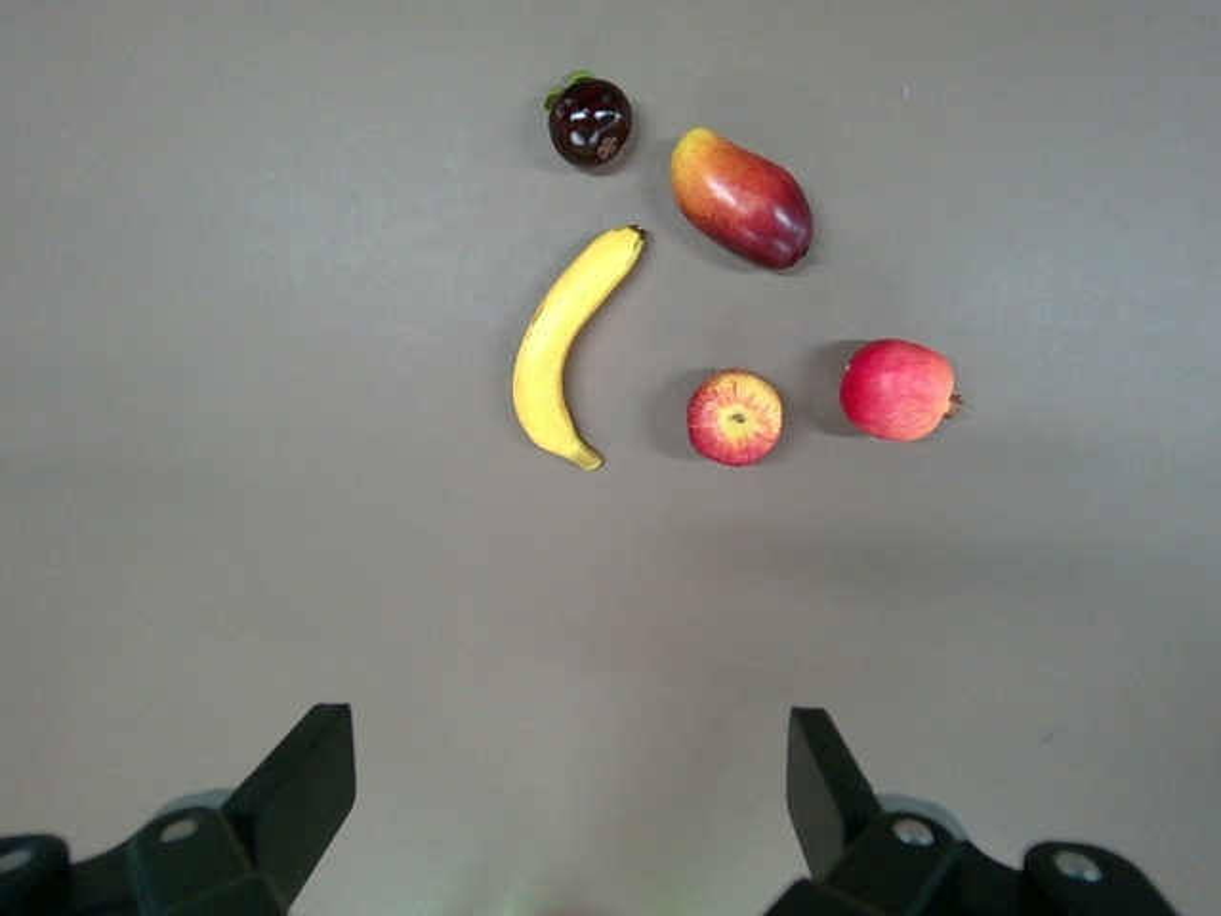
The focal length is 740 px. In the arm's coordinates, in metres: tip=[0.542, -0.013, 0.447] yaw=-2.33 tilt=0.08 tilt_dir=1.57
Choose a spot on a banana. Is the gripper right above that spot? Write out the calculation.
Banana: pixel (567, 342)
Where the gripper would land: (638, 461)
Gap right in the image ≈ -0.051 m
Gap up in the image ≈ 0.098 m
Image right, in the arm's axes = (cos(yaw), sin(yaw)) = (cos(-2.33), sin(-2.33)) = (-0.688, -0.725)
Image up, in the arm's axes = (-sin(yaw), cos(yaw)) = (0.725, -0.688)
Move = gap right × image right + gap up × image up = -0.051 × (-0.688, -0.725) + 0.098 × (0.725, -0.688) = (0.106, -0.030) m
Goal = tip + move = (0.542, -0.013) + (0.106, -0.030) = (0.648, -0.043) m
Distance to move = √(0.106² + (-0.030)²) = 0.110 m
Lined up (within 0.02 m)? 0.110 ≥ 0.02, so no
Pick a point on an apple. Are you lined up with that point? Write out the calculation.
Apple: pixel (735, 415)
Where the gripper would land: (638, 461)
Gap right in the image ≈ 0.073 m
Gap up in the image ≈ 0.043 m
Image right, in the arm's axes = (cos(yaw), sin(yaw)) = (cos(-2.33), sin(-2.33)) = (-0.688, -0.725)
Image up, in the arm's axes = (-sin(yaw), cos(yaw)) = (0.725, -0.688)
Move = gap right × image right + gap up × image up = 0.073 × (-0.688, -0.725) + 0.043 × (0.725, -0.688) = (-0.019, -0.083) m
Goal = tip + move = (0.542, -0.013) + (-0.019, -0.083) = (0.523, -0.096) m
Distance to move = √((-0.019)² + (-0.083)²) = 0.085 m
Lined up (within 0.02 m)? 0.085 ≥ 0.02, so no
